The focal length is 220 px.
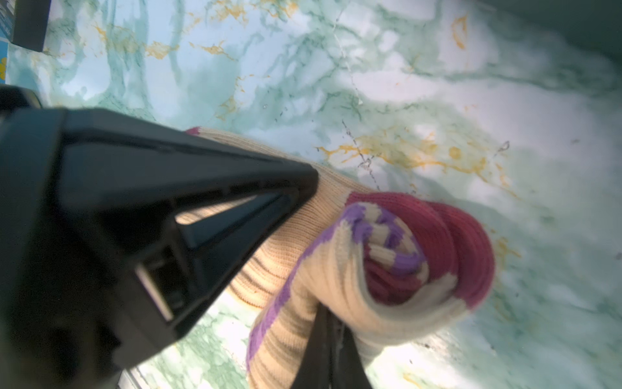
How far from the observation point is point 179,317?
0.242 ft

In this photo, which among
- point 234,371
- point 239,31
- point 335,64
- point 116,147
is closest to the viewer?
point 116,147

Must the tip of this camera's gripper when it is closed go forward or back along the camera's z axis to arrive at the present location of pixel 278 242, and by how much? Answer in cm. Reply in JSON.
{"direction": "forward", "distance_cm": 2.2}

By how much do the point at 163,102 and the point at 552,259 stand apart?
9.32 inches

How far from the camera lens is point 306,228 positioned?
11.0 cm

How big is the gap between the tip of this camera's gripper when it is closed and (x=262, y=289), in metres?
0.05

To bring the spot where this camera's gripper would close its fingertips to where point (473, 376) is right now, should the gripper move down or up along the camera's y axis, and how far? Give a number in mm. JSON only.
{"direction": "down", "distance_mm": 27}

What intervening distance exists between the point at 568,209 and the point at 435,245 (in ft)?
0.16

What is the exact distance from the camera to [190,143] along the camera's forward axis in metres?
0.07

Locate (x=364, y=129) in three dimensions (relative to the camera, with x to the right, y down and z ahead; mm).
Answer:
(18, -27, 106)

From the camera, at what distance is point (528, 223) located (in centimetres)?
8.5

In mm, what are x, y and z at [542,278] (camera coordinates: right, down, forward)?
(83, 33, 84)

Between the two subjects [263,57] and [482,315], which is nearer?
[482,315]

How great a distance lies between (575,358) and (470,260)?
57mm

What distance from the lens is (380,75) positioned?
0.331 ft

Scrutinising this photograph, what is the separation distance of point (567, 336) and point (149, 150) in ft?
0.52

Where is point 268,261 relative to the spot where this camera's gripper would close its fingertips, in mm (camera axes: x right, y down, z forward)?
(-31, -13, 26)

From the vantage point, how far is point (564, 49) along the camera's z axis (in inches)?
3.02

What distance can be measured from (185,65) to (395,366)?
0.698ft

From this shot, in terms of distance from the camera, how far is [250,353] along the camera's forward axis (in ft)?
0.32

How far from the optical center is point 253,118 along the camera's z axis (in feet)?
0.43

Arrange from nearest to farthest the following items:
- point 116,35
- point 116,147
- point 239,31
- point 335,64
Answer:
point 116,147 → point 335,64 → point 239,31 → point 116,35

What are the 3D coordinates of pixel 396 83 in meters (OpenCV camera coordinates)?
(0.031, -0.045, 0.099)

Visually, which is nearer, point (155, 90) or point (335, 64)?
point (335, 64)

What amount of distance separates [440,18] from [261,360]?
0.15 metres

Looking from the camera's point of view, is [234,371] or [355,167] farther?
[234,371]

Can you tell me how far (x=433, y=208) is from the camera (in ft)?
0.29
